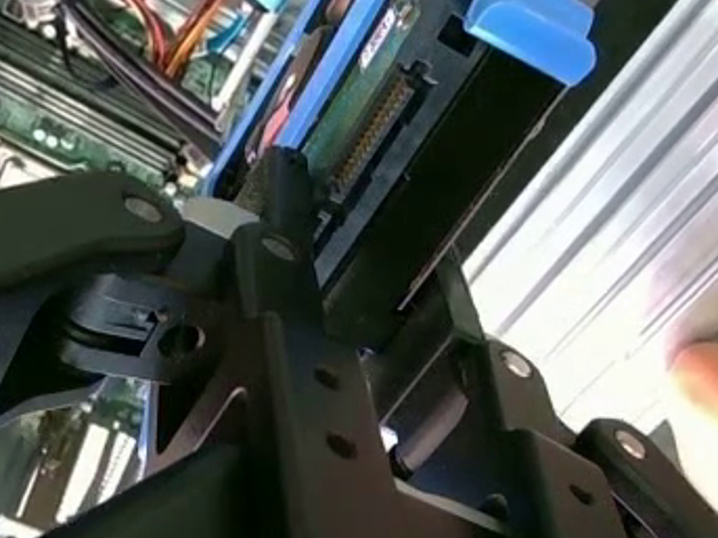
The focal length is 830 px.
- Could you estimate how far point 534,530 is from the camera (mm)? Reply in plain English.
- The depth of point 534,530 is 90 mm.
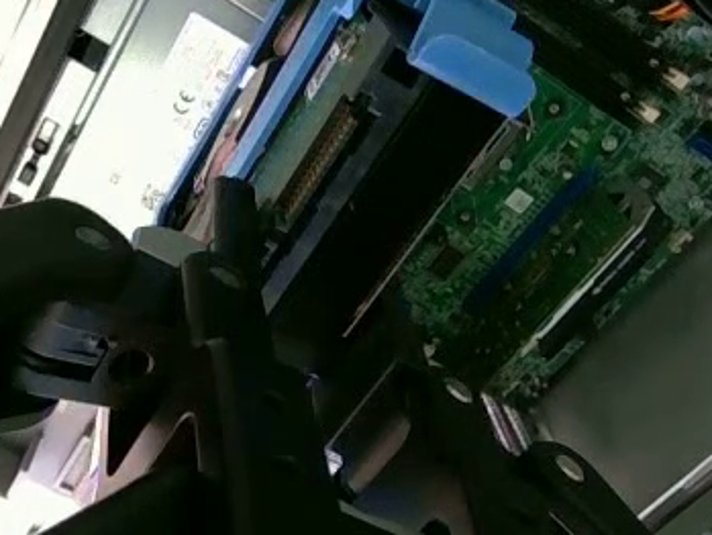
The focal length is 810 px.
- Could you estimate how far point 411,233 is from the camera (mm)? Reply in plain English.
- The depth of point 411,233 is 138 mm.
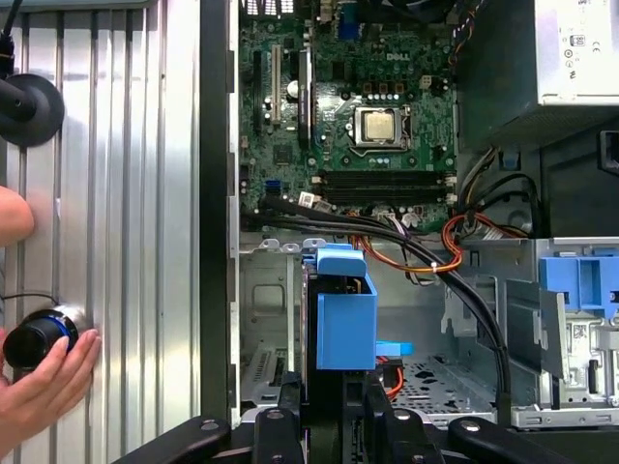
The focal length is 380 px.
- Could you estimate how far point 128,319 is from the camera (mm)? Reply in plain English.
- The depth of point 128,319 is 437 mm.
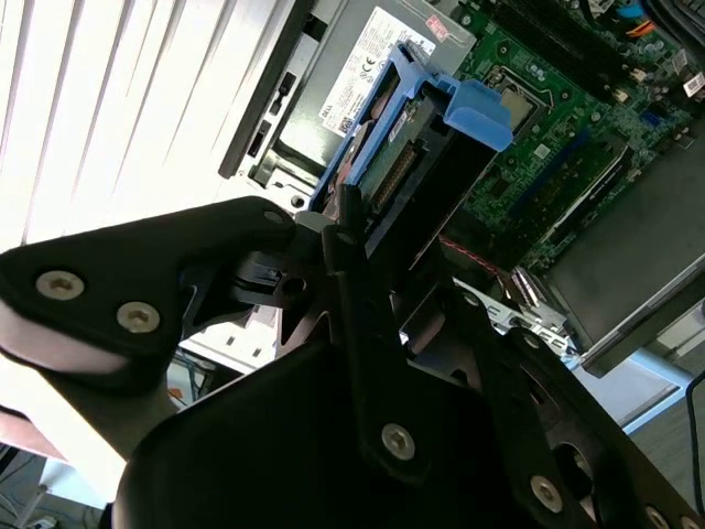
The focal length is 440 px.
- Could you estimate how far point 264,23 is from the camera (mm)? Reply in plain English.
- The depth of point 264,23 is 250 mm.
